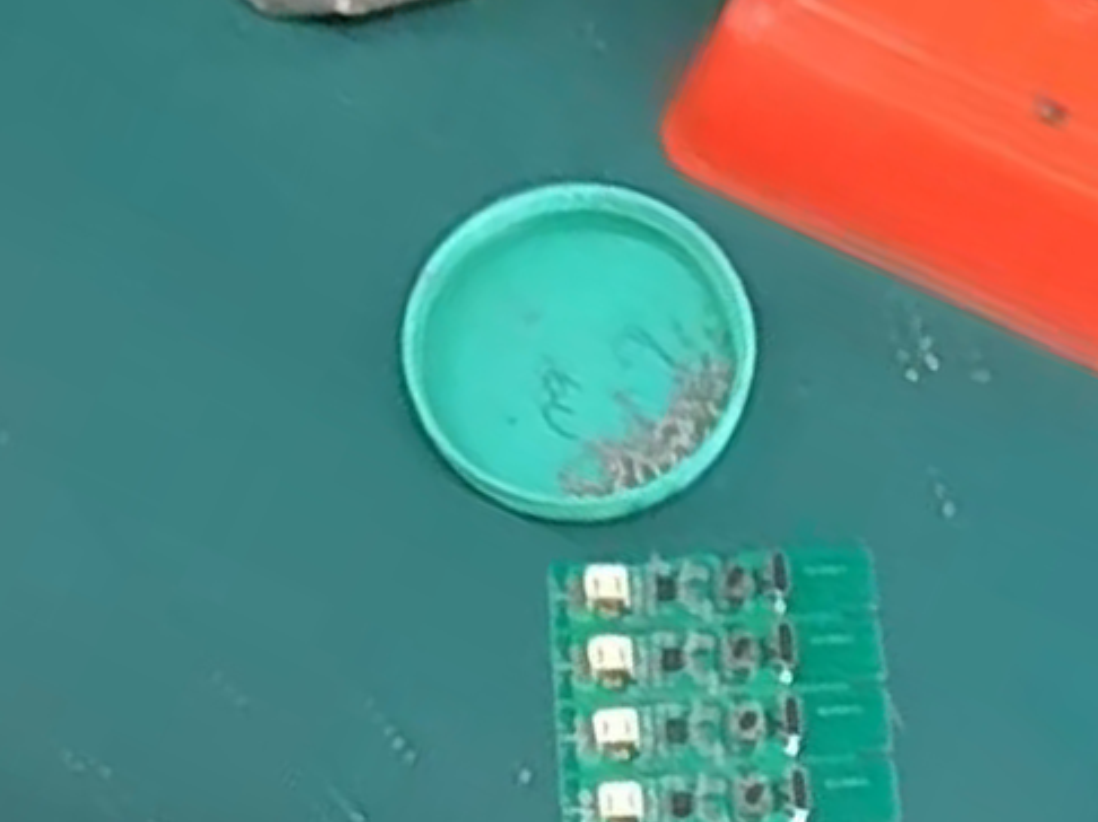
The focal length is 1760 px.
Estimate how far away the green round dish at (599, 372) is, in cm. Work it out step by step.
Edge pixels: (399, 351), (757, 351)
Actual size ≈ 7.1 cm
Apparent size = 757 − 399 = 358 px
Distance from the camera = focal length × actual size ÷ apparent size = 1760 × 7.1 ÷ 358 = 34.9 cm
